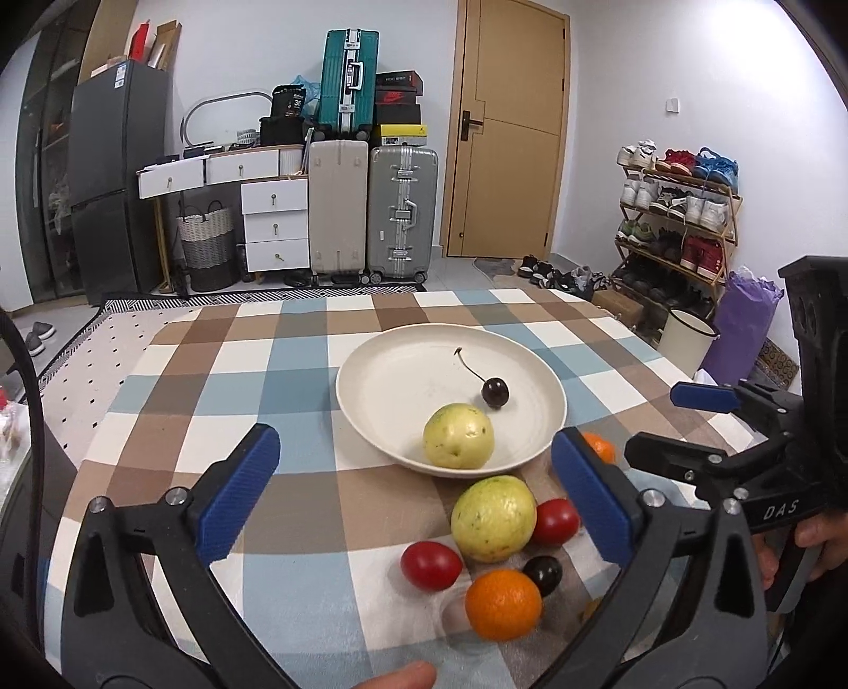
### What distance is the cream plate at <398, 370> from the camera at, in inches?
12.2 inches

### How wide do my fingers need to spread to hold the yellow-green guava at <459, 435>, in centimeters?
4.5 centimeters

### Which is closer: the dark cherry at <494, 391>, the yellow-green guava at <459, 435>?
The yellow-green guava

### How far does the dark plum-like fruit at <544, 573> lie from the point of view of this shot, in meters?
0.126 meters

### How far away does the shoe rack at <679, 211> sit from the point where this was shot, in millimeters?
1010 millimeters

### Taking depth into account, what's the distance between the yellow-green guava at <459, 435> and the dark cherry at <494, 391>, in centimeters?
8.7 centimeters

